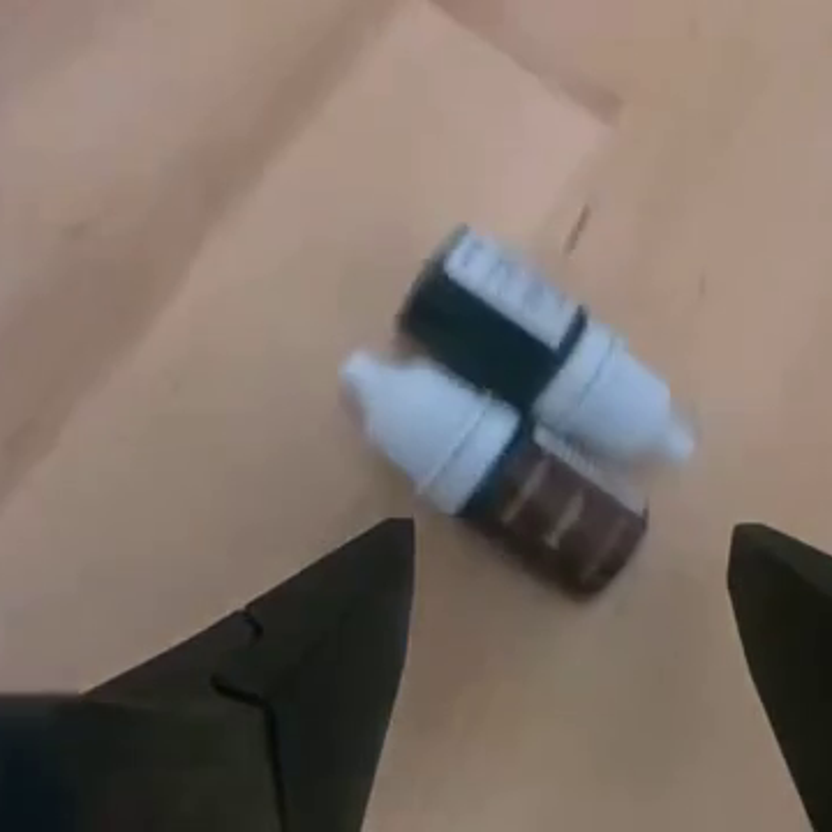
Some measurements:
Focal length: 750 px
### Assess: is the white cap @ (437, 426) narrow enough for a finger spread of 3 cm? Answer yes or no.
Yes

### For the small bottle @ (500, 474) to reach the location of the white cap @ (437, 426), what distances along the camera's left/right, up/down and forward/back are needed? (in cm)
Left: 0.9 cm, up: 0.7 cm, forward: 0.1 cm

